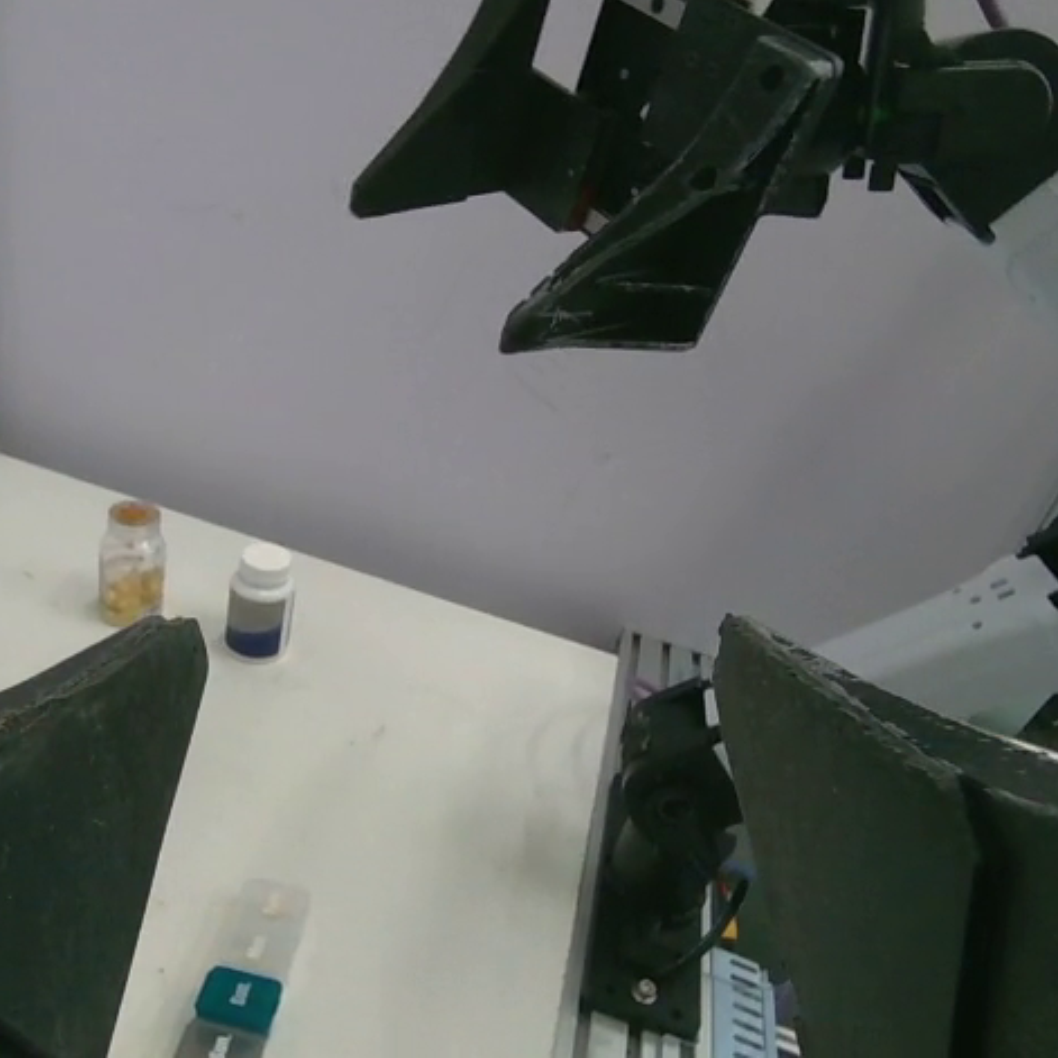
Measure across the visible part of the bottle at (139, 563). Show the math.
Actual size ≈ 4.9 cm
Opposite edges: (99, 563), (165, 563)
Size in pixels = 165 - 99 = 66 px
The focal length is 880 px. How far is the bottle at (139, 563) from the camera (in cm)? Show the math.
Depth = focal length * actual size / size in pixels = 880 * 4.9 / 66 = 65.3 cm
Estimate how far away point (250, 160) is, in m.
0.77
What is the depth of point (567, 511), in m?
0.83
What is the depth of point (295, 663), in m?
0.71
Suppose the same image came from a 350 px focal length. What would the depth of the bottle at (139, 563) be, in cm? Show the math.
Depth = focal length * actual size / size in pixels = 350 * 4.9 / 66 = 26.0 cm
